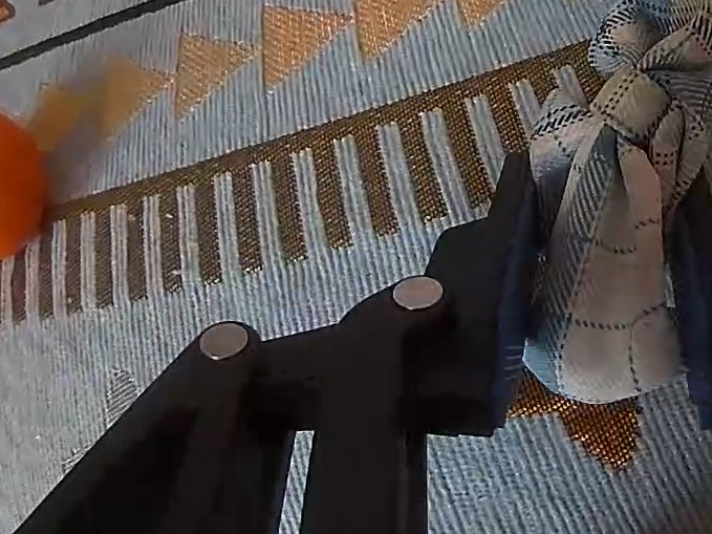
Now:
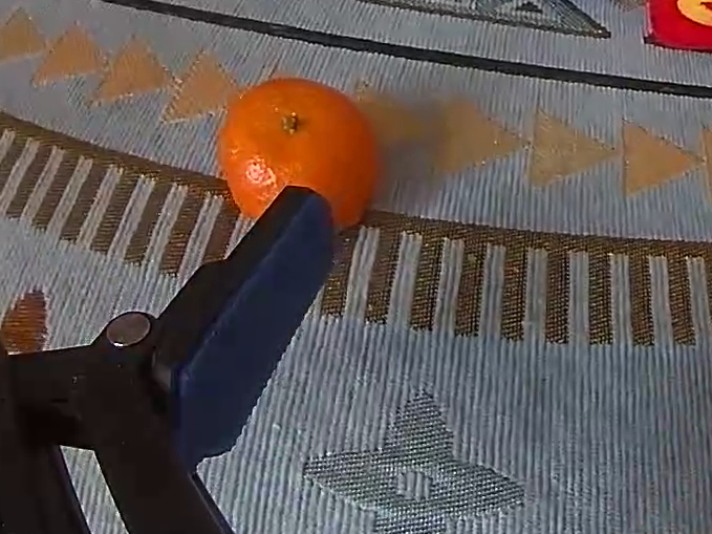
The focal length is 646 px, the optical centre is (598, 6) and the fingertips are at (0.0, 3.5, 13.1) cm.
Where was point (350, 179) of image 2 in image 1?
out of view
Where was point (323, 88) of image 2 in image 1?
out of view
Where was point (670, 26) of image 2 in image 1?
out of view
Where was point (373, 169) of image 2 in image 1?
[44, 164]
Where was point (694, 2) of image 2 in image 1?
out of view
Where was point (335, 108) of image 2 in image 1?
out of view
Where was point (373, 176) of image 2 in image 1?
[46, 171]
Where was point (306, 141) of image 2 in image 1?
out of view
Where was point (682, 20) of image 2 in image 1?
out of view
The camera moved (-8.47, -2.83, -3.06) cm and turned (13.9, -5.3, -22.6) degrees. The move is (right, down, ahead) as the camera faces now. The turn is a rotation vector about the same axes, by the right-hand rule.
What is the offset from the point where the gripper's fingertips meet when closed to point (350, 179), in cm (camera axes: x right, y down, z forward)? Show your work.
Same point in image 1: out of view, so can't triangulate
Depth: about 13.3 cm
Right of the camera: about -5.5 cm
Down from the camera: about 3.9 cm
Offset = (right, down, depth) - fingertips = (-5.5, 3.9, 13.3) - (0.0, 3.5, 13.1) = (-5.5, 0.4, 0.2) cm
Between the fingers? no
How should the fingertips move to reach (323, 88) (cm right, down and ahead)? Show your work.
Same point in image 1: out of view, so can't triangulate
Depth: about 14.0 cm
Right of the camera: about -6.4 cm
Down from the camera: about 1.9 cm
Offset = (right, down, depth) - fingertips = (-6.4, 1.9, 14.0) - (0.0, 3.5, 13.1) = (-6.4, -1.6, 0.9) cm
Between the fingers? no
